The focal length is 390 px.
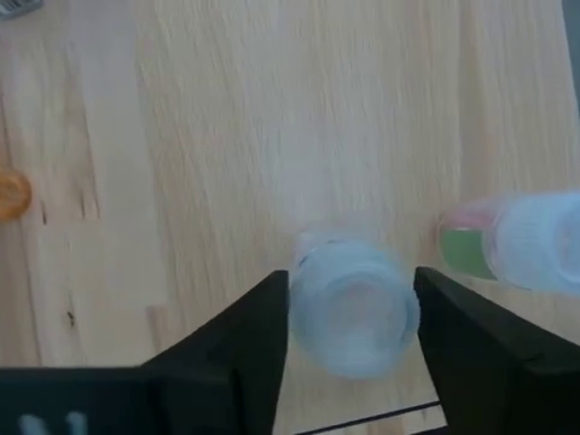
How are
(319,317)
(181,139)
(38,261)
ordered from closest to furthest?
(319,317), (181,139), (38,261)

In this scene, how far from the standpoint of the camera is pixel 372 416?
161mm

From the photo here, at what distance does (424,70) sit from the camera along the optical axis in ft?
0.56

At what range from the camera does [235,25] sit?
0.16m

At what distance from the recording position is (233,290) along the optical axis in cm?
15.7

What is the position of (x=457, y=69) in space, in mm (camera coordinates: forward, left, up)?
(172, -75, 66)

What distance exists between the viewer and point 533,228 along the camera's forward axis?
0.363 ft

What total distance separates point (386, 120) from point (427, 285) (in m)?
0.10

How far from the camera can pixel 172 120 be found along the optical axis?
0.16 metres

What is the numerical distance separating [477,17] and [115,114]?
25.1 centimetres

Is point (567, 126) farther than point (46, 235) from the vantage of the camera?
No

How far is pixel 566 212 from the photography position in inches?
4.21

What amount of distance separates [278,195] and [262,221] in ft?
0.04

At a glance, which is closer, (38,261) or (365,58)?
(365,58)

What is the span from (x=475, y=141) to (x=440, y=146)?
0.056 feet

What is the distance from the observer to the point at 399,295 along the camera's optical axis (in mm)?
97

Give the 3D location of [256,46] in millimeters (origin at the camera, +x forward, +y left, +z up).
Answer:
(165, 14, 71)
